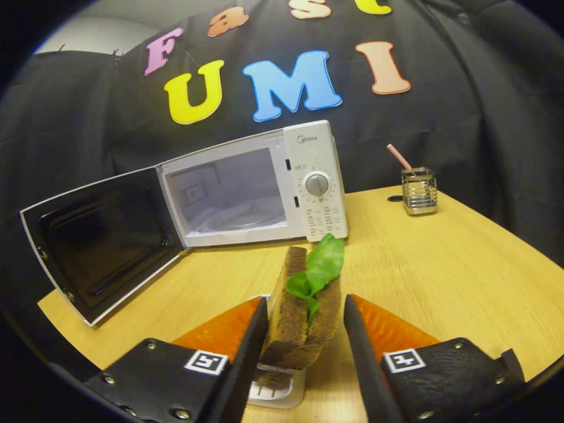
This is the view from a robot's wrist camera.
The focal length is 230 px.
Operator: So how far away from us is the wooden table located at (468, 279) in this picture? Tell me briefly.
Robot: The z-distance from the camera to the wooden table located at (468, 279) is 199 mm.
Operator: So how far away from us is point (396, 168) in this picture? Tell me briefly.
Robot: The z-distance from the camera to point (396, 168) is 698 mm.
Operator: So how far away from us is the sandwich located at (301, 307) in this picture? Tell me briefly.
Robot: The z-distance from the camera to the sandwich located at (301, 307) is 121 mm.
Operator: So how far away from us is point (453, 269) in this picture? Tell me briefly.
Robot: The z-distance from the camera to point (453, 269) is 229 mm.
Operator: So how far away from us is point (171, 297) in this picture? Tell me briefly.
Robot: The z-distance from the camera to point (171, 297) is 331 mm.
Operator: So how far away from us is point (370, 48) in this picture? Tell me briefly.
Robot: The z-distance from the camera to point (370, 48) is 583 mm.
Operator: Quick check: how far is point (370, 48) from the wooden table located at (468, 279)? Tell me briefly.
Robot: Taking depth into account, point (370, 48) and the wooden table located at (468, 279) are 893 mm apart.
